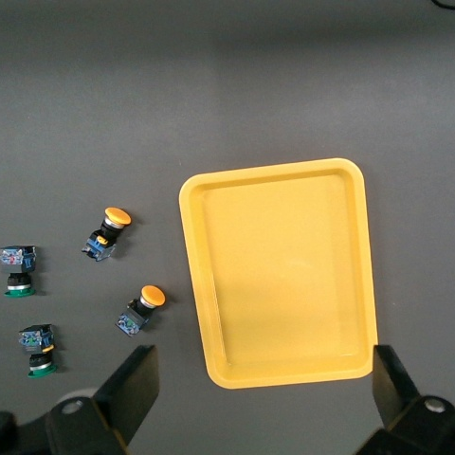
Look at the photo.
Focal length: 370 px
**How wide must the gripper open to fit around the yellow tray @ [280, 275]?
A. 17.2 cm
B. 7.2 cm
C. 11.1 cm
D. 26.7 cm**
D

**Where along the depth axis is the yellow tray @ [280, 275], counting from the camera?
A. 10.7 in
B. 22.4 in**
B

